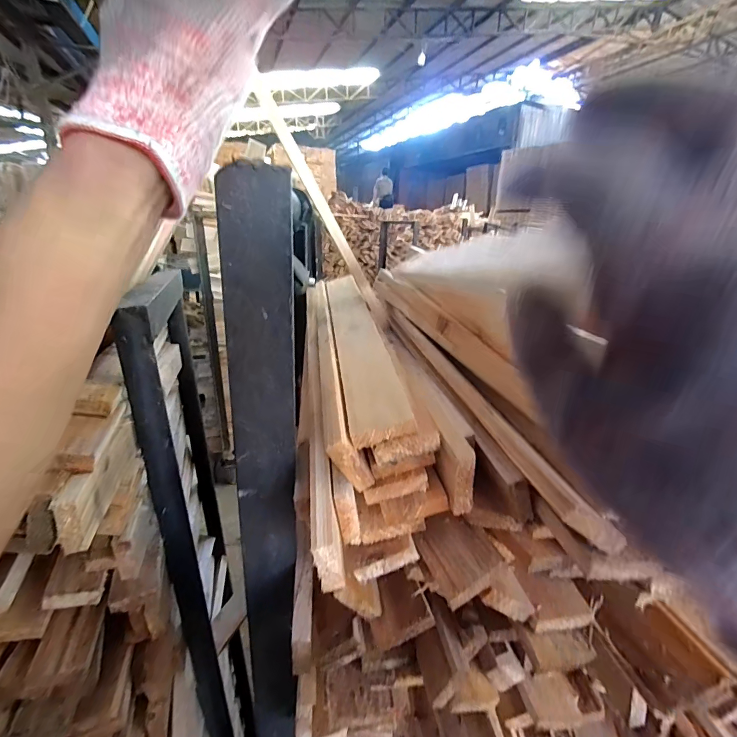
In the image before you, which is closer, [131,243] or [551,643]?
[131,243]

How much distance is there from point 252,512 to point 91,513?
0.389ft

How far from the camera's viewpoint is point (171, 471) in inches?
17.11

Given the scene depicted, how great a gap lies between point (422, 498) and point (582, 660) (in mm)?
179

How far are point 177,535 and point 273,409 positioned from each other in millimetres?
262

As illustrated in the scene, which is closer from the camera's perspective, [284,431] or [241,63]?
[241,63]

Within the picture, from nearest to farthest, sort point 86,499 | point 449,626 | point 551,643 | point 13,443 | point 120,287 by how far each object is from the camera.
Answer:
point 13,443 < point 120,287 < point 86,499 < point 551,643 < point 449,626

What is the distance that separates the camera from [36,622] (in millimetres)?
345

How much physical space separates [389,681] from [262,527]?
0.658 ft

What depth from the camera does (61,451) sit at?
0.290 meters

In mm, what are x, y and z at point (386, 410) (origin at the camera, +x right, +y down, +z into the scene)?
(15, 35, 321)

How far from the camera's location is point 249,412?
312 millimetres

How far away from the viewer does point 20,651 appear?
343mm

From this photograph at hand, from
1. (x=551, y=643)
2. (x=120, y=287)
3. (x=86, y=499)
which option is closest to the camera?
(x=120, y=287)

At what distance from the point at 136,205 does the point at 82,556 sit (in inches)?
14.04

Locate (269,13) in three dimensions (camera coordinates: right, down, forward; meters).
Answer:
(-0.049, -0.175, 0.194)

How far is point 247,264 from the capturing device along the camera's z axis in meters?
0.274

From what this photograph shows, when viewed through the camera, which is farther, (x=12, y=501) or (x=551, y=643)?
(x=551, y=643)

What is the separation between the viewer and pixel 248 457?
32.7cm

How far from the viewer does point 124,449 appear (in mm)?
372

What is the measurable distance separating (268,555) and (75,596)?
0.565 ft

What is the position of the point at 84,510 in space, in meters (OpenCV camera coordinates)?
(-0.202, 0.101, 0.277)

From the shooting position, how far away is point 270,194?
0.259m
